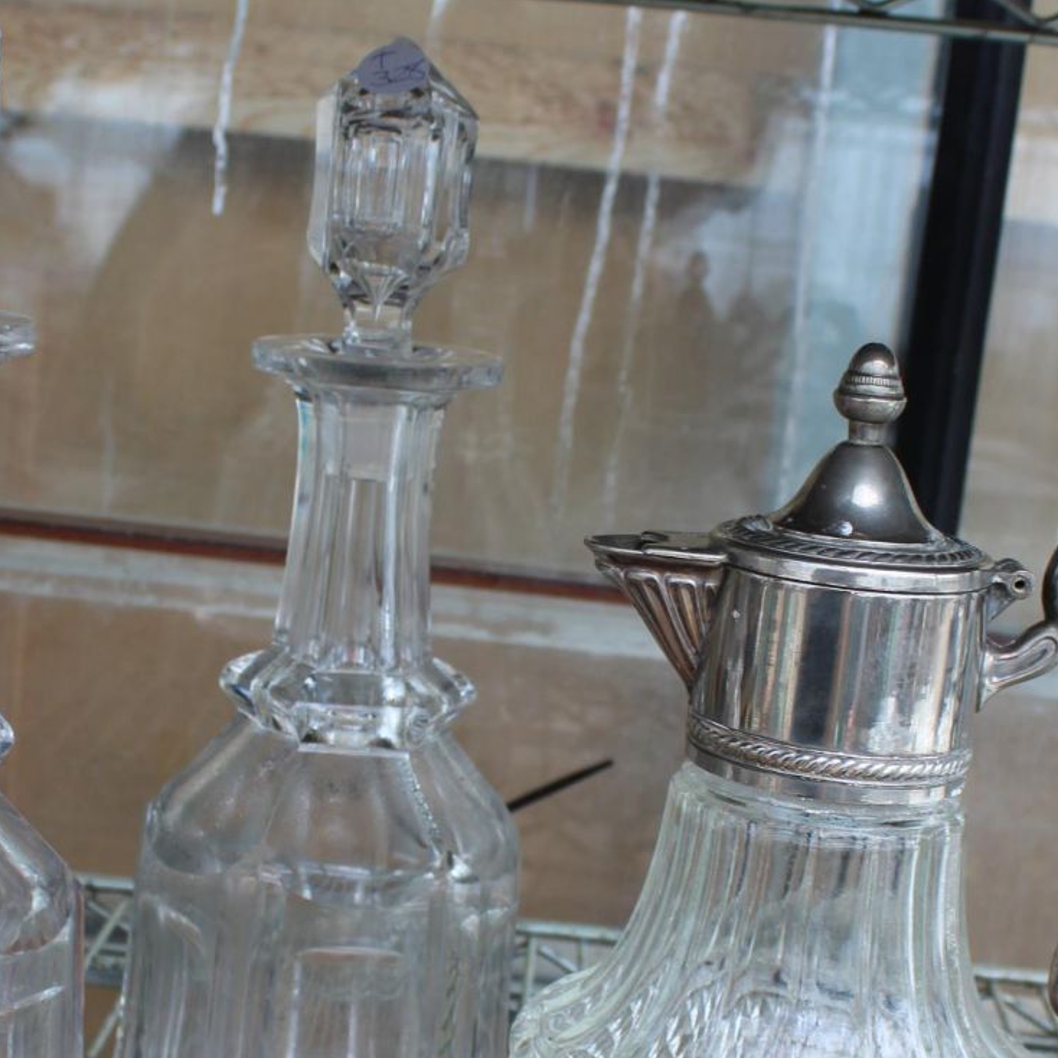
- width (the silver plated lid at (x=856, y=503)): 5.6 centimeters.
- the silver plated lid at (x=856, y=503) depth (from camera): 58.9 centimeters.
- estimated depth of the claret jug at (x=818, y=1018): 60.5 centimeters.
